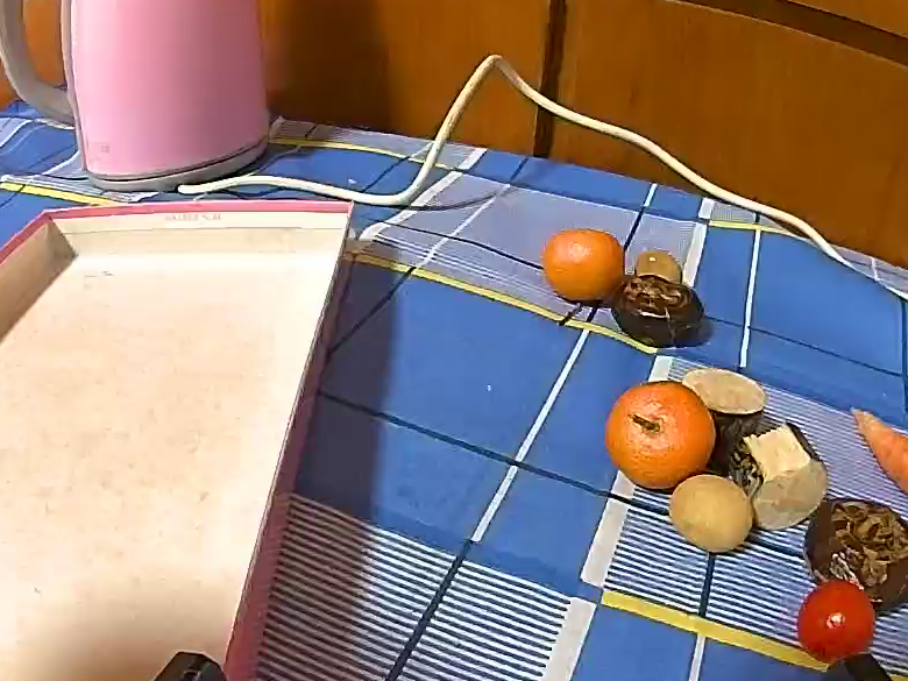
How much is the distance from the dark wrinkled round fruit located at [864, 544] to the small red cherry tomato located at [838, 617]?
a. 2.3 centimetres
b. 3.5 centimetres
b
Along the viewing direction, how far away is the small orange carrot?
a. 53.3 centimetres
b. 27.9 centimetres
b
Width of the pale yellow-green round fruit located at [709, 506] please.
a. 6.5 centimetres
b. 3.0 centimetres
b
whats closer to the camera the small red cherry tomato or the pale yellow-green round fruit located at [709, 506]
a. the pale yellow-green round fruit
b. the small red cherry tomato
b
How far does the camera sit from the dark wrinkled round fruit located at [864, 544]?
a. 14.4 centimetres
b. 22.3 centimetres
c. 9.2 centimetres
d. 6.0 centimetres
b
